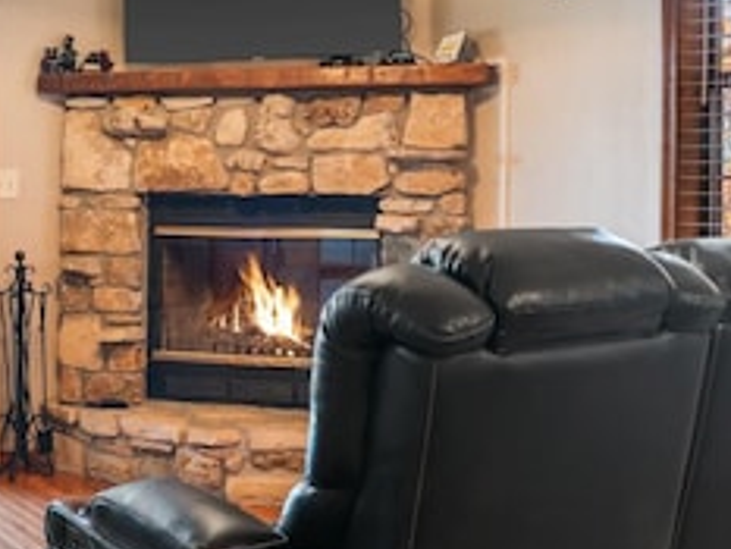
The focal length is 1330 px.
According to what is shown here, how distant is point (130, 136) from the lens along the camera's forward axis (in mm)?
5477

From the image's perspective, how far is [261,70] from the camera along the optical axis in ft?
17.5

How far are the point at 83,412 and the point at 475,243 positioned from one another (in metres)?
3.73

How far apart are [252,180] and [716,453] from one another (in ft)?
11.2

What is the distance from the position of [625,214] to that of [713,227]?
308mm

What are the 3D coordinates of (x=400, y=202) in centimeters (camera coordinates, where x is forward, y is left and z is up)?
(541, -13, 29)

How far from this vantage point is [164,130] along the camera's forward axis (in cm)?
547

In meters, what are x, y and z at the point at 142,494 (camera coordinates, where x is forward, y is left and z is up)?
(2.26, 0.38, -0.37)

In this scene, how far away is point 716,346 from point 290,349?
138 inches

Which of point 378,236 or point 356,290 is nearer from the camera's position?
point 356,290

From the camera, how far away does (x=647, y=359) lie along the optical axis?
2.08 meters

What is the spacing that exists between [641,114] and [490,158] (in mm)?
794

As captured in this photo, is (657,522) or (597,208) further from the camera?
(597,208)

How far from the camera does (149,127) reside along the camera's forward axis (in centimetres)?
546

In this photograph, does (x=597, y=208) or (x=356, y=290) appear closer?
(x=356, y=290)

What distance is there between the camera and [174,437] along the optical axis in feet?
17.0

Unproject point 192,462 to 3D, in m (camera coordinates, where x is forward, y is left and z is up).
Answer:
(5.18, 0.67, -0.73)

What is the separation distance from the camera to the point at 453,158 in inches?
213

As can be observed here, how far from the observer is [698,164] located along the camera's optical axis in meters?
4.67

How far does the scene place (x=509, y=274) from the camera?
6.31 feet

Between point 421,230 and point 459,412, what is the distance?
3.54 meters
